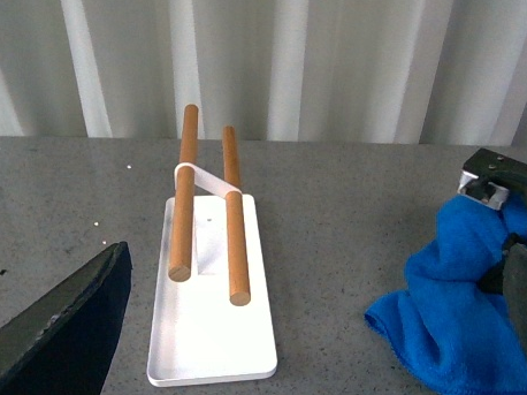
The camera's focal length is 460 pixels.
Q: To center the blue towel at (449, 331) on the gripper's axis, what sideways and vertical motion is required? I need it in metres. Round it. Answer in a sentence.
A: The alignment correction needed for the blue towel at (449, 331) in gripper coordinates is 0.12 m to the right and 0.21 m down.
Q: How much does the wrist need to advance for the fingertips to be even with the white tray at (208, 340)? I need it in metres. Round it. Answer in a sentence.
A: The remaining forward travel before the fingers are even with the white tray at (208, 340) is 0.20 m.
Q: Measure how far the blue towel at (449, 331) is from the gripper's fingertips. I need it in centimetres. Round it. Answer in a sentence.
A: The straight-line distance between the gripper tips and the blue towel at (449, 331) is 29 cm.
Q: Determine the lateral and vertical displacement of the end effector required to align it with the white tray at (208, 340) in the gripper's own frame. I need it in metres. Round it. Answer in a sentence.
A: Aligning the claw with the white tray at (208, 340) in the end effector's frame takes 0.06 m to the left and 0.27 m down.
